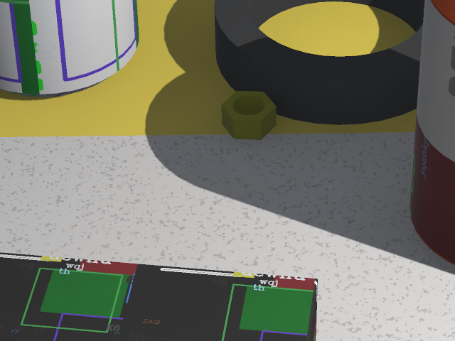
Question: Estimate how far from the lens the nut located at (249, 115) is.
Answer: It's about 64.9cm away.

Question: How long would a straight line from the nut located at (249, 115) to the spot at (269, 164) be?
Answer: Approximately 2.3cm.

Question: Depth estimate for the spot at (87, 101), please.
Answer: It's roughly 67.6cm from the lens.

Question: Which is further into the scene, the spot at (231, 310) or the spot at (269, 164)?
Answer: It's the spot at (269, 164).

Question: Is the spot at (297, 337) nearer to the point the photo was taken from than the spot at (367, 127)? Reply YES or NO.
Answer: YES

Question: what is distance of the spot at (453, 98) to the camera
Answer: Its depth is about 54.6cm.

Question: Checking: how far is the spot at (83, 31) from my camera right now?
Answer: Close to 65.6cm.

